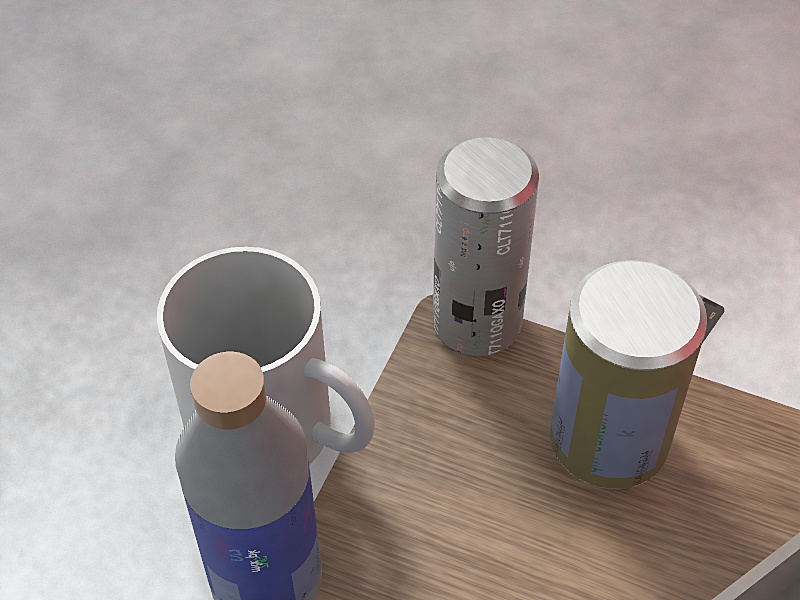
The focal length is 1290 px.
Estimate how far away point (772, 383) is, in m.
0.74
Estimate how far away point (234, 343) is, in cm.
72.9
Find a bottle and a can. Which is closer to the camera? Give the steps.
Bottle: at (248, 486), depth ≈ 55.0 cm
Can: at (482, 244), depth ≈ 67.1 cm
Depths: 55.0 < 67.1
Answer: bottle
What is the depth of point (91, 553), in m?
0.68
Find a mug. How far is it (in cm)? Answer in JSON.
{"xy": [263, 327], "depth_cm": 72.1}
